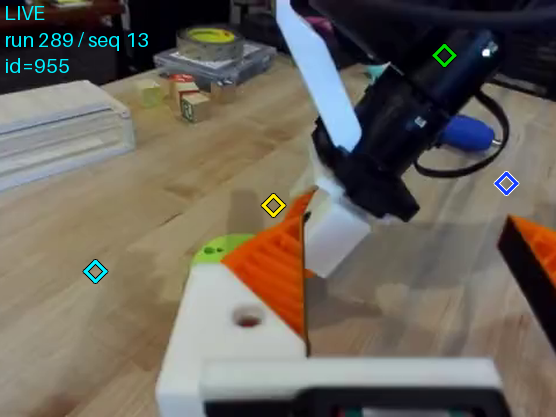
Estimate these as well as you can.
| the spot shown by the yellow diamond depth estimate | 467 mm |
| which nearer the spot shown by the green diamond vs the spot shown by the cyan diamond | the spot shown by the green diamond |
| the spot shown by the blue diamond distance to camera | 545 mm |
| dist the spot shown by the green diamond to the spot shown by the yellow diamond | 258 mm |
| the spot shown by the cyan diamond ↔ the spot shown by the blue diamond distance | 500 mm |
